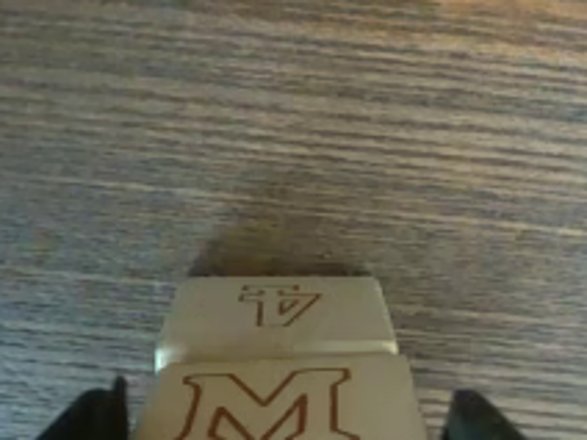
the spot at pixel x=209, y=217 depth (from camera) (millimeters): 141
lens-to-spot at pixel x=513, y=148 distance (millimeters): 138
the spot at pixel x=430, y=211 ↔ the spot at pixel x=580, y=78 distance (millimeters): 30
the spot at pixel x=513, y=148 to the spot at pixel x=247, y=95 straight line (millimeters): 41
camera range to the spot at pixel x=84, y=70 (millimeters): 135
